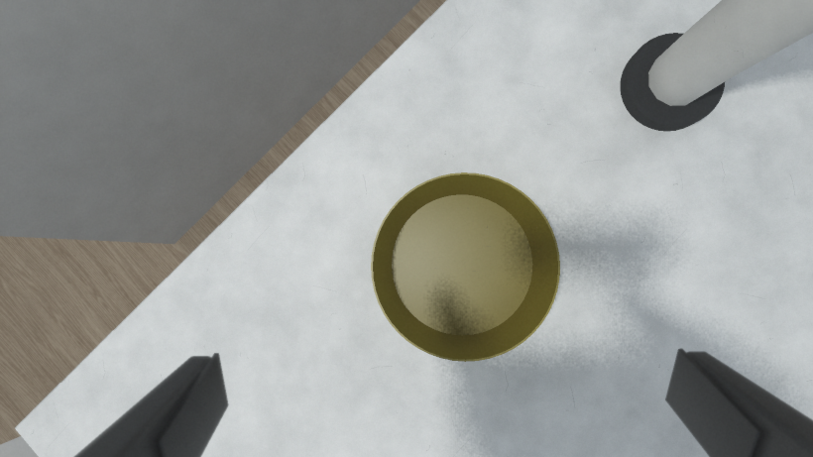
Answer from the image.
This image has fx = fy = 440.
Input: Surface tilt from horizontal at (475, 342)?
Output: 86°.
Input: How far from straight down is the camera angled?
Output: 7°.
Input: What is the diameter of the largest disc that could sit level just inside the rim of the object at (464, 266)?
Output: 149 mm.
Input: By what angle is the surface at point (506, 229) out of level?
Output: 0°.
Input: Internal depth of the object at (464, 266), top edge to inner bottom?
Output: 79 mm.
